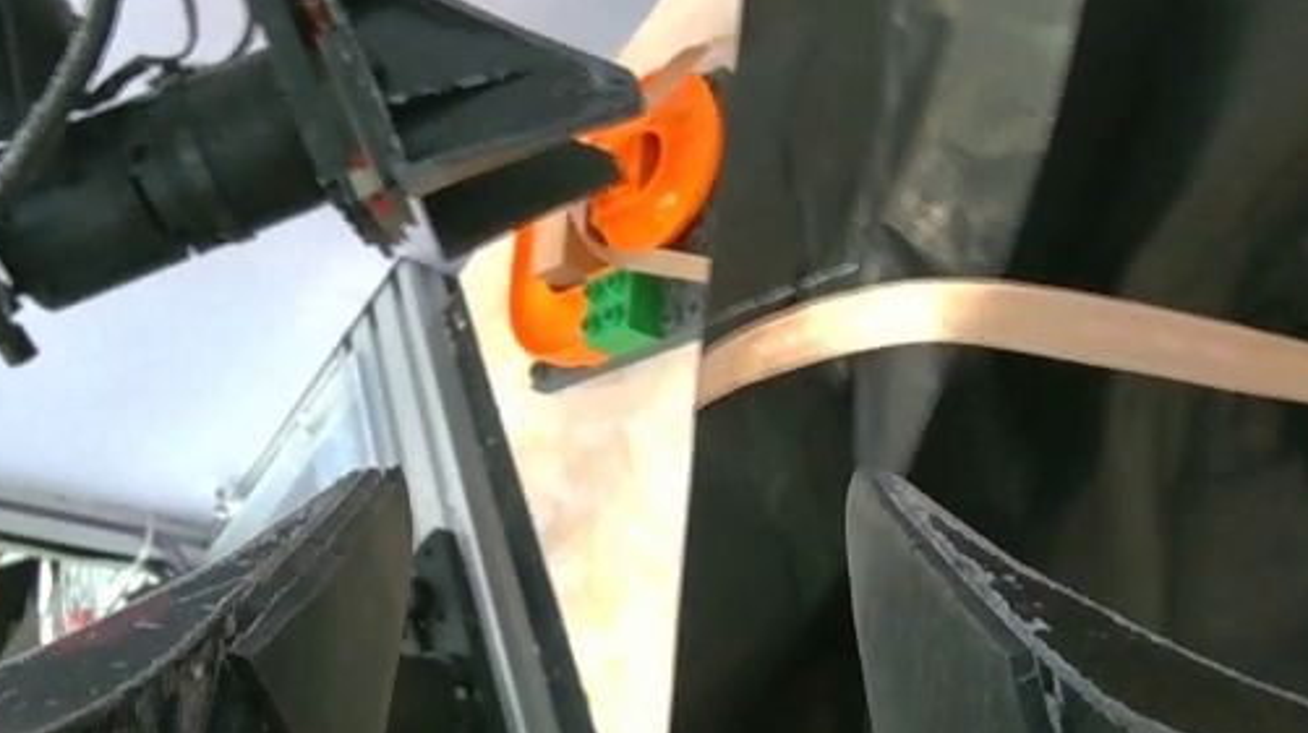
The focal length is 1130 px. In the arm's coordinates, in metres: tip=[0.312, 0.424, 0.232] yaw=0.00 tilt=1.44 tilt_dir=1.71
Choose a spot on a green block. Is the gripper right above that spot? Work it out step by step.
Green block: at (622, 324)
Spot straight below the gripper: (1264, 708)
Offset right in the image ≈ -0.209 m
Offset up in the image ≈ 0.186 m
Image right, in the arm's axes = (cos(yaw), sin(yaw)) = (cos(0.00), sin(0.00)) = (1.000, 0.000)
Image up, in the arm's axes = (-sin(yaw), cos(yaw)) = (0.000, 1.000)
Move = offset right × image right + offset up × image up = -0.209 × (1.000, 0.000) + 0.186 × (0.000, 1.000) = (-0.209, 0.186) m
Target = tip + move = (0.312, 0.424) + (-0.209, 0.186) = (0.103, 0.610) m
Length of the move = √((-0.209)² + 0.186²) = 0.280 m
Lined up (within 0.02 m)? 0.280 ≥ 0.02, so no
